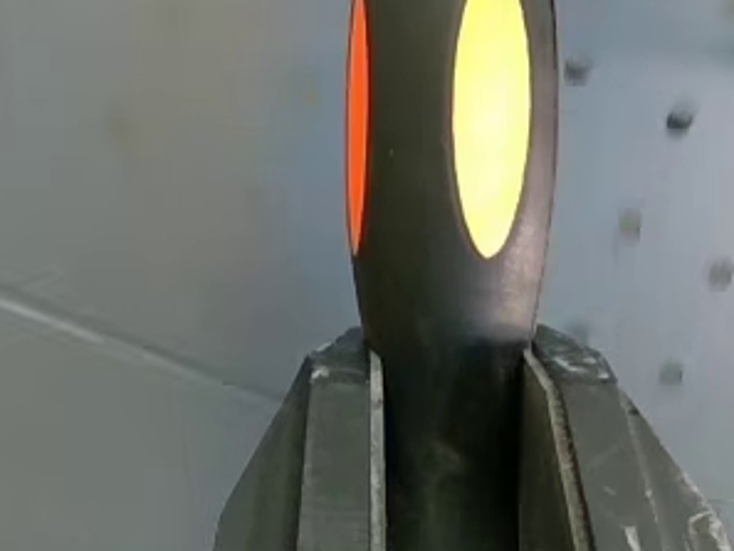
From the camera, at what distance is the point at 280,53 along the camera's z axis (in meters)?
0.171

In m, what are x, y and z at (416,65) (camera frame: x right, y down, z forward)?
(0.006, -0.024, 0.112)

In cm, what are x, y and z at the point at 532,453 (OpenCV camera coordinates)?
(1.8, 2.0, 10.7)

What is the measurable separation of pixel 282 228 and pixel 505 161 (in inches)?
2.91

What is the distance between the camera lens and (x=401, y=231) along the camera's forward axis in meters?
0.114

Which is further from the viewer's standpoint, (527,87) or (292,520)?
(527,87)

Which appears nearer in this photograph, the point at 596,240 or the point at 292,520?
the point at 292,520

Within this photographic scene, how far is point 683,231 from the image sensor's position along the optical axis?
18.7 centimetres

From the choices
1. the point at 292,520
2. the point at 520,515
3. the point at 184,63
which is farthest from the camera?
the point at 184,63

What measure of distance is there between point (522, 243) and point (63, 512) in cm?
11.8

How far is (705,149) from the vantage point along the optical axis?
183 mm

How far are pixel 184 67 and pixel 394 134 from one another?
0.227ft

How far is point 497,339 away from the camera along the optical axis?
114 mm

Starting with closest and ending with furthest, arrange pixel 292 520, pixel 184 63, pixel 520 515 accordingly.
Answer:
pixel 292 520
pixel 520 515
pixel 184 63

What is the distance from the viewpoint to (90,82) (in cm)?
16.9

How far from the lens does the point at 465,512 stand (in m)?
0.114

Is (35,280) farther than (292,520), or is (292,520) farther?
(35,280)

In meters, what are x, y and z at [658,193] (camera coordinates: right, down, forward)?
(0.055, -0.015, 0.184)

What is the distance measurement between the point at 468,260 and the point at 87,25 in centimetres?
8.9

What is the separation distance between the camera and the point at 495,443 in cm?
11.4

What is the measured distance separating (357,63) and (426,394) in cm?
4.1

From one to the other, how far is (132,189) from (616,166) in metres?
0.088

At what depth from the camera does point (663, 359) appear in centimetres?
19.7
